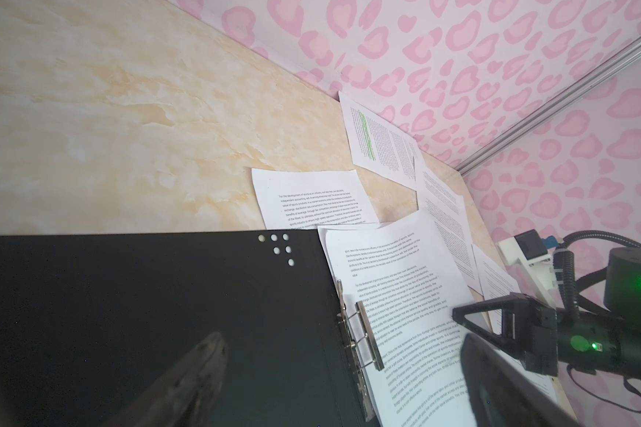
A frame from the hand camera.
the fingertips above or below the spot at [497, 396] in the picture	above
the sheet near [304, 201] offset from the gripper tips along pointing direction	10 inches
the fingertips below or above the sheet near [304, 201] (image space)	below
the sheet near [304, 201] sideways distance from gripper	2 inches to the left
